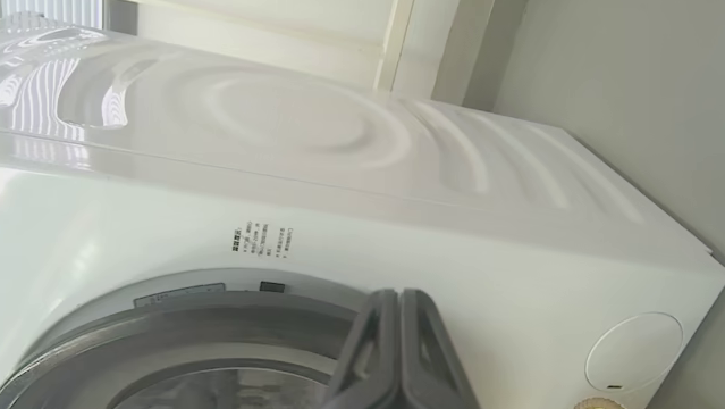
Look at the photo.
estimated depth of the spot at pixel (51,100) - 534 millimeters
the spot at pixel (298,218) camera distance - 468 millimeters
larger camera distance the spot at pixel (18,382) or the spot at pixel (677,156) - The spot at pixel (677,156)
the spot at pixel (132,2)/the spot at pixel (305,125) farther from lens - The spot at pixel (132,2)
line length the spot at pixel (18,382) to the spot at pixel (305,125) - 376 millimeters
